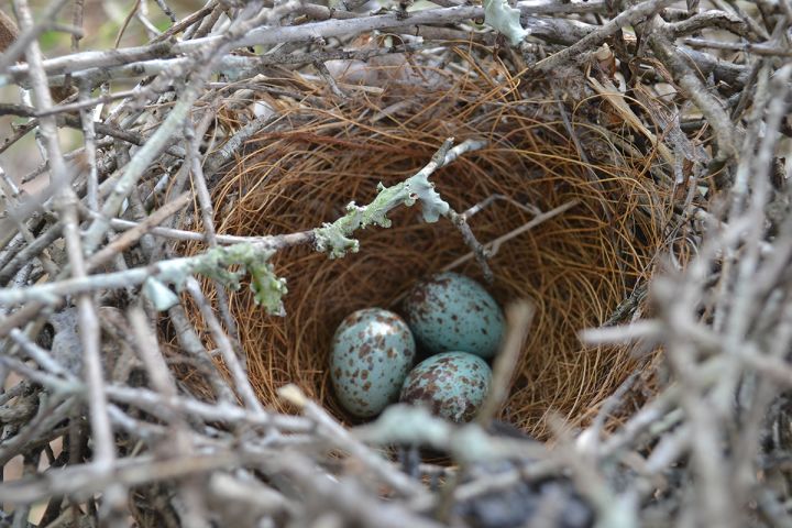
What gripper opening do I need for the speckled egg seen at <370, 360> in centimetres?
1.8 centimeters
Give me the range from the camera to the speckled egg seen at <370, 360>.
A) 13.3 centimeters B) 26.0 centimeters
B)
